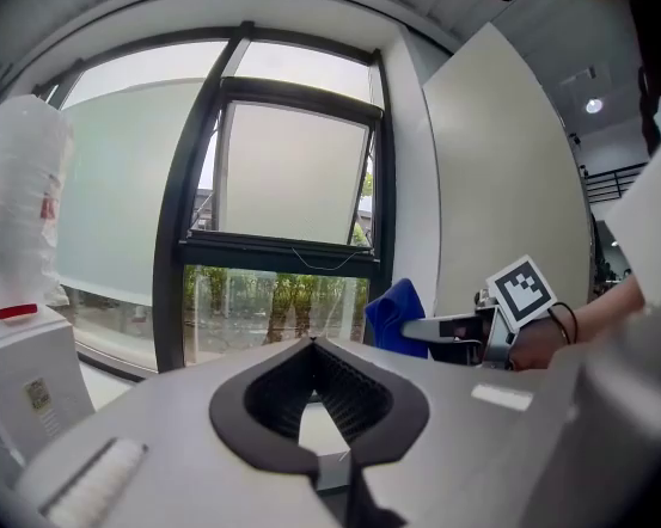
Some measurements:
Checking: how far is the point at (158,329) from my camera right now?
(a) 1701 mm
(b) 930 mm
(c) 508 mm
c
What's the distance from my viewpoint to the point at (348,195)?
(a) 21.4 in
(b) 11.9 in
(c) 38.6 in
c
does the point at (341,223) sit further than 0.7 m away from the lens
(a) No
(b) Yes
b
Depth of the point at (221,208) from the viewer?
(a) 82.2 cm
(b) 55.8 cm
a
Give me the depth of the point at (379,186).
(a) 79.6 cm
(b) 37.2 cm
a
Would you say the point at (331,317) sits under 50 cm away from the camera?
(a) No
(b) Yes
a
